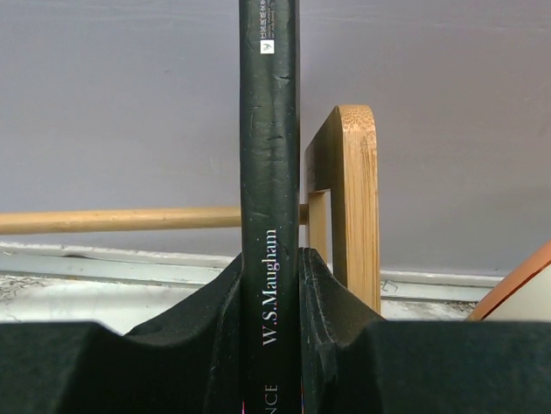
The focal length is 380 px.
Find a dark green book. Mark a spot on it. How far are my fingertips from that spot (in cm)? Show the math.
Where the fingertips would meet: pixel (277, 256), depth ≈ 14.9 cm
Dark green book: pixel (269, 46), depth ≈ 10.8 cm
Forward = object depth - fingertip depth = 10.8 - 14.9 = -4.1 cm
Right of the fingertips ≈ 0.0 cm
Down from the fingertips ≈ -6.5 cm
Distance = sqrt(forward^2 + right^2 + down^2) = sqrt((-4.1)^2 + 0.0^2 + (-6.5)^2) = 7.7 cm
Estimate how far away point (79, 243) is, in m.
0.391
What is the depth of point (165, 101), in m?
0.259
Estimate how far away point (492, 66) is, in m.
0.229
